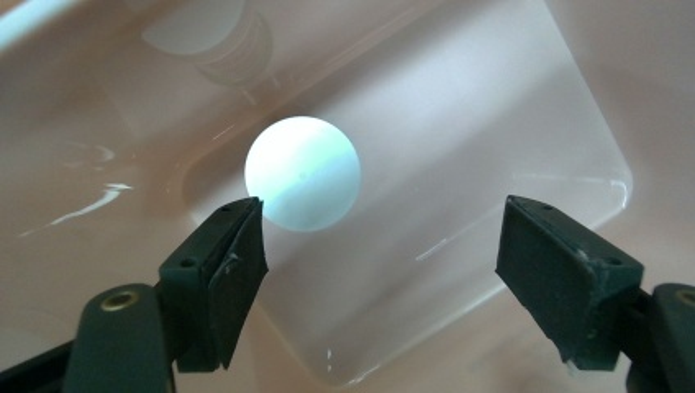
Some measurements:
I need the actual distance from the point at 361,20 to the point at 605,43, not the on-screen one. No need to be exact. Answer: From the point at 361,20 to the point at 605,43 it is 11cm.
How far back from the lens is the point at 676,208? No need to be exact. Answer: The distance from the camera to the point at 676,208 is 17cm.
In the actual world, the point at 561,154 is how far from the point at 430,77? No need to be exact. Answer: Straight-line distance, the point at 561,154 to the point at 430,77: 8cm.
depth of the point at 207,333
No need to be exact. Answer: The point at 207,333 lies at roughly 7cm from the camera.
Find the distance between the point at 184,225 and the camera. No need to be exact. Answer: The point at 184,225 appears at a camera distance of 18cm.
